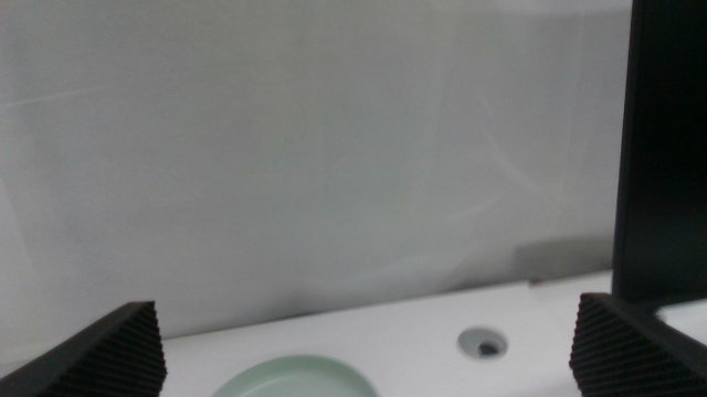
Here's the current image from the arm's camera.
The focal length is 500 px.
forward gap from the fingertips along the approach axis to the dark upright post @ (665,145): 11.9 inches
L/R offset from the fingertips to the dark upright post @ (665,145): right 9.7 inches
